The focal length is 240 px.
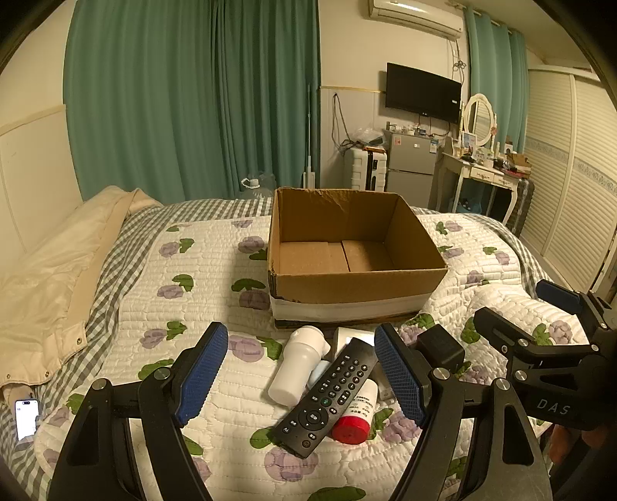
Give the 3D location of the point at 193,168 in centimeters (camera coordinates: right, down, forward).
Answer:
(-78.0, -70.7, 153.3)

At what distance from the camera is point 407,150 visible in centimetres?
150.6

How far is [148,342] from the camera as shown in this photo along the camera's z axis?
0.842ft

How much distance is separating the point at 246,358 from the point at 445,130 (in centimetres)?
239.2

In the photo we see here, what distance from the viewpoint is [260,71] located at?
5.157 ft

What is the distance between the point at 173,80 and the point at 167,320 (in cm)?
159.5

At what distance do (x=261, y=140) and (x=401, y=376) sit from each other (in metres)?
2.269

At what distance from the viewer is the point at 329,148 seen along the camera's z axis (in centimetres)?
194.1

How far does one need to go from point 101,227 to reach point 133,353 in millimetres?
427

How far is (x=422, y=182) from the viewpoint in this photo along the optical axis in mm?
1638

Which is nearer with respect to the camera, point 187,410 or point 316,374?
point 187,410

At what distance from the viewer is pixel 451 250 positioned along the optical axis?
1.309 ft

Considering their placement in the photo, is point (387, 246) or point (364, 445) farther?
point (387, 246)

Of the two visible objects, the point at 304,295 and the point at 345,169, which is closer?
the point at 304,295

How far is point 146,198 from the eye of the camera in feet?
2.137

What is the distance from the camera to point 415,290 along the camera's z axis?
0.269 metres

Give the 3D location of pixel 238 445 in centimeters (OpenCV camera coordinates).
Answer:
(-5.5, 16.6, 16.5)

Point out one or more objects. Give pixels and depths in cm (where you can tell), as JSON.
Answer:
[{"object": "lit phone", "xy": [26, 418]}, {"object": "cream jacket", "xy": [50, 289]}, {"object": "black remote", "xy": [328, 397], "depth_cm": 20.9}, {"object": "white bottle", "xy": [295, 366], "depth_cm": 23.2}, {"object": "small white box", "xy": [343, 335], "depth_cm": 28.6}, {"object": "red cap", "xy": [353, 421], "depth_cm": 18.3}]
